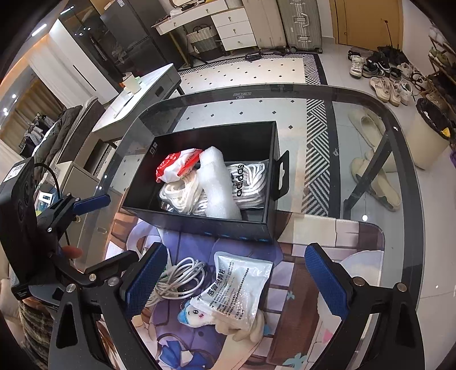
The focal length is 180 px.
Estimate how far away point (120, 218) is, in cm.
28.4
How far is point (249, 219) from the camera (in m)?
0.203
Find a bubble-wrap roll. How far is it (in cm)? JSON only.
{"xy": [218, 182], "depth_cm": 18.0}
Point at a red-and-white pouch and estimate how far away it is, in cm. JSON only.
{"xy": [178, 166], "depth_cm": 21.1}
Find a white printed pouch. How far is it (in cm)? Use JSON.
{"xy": [239, 287], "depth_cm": 16.5}
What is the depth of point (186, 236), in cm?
22.8
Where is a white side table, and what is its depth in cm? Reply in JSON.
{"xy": [137, 97], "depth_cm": 80.2}
